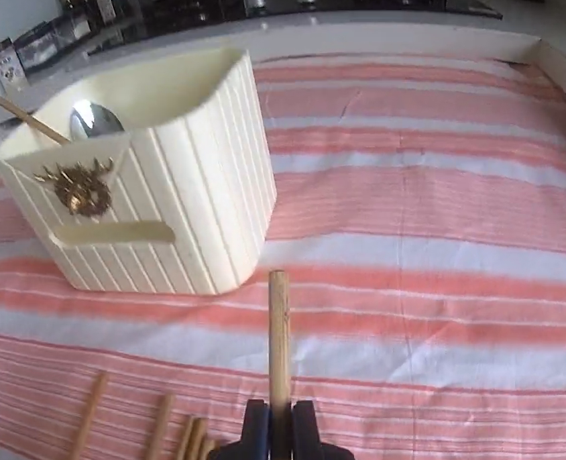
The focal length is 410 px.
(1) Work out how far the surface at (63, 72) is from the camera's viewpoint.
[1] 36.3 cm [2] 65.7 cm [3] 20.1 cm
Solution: [2]
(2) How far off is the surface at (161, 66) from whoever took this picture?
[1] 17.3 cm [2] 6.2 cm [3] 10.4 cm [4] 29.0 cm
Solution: [4]
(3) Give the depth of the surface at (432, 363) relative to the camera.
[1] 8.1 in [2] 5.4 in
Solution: [1]
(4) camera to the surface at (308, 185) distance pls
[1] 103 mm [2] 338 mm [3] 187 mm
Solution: [2]
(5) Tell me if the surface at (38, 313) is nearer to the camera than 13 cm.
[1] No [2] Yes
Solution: [1]
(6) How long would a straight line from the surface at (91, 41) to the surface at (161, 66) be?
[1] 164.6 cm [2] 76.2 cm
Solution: [2]
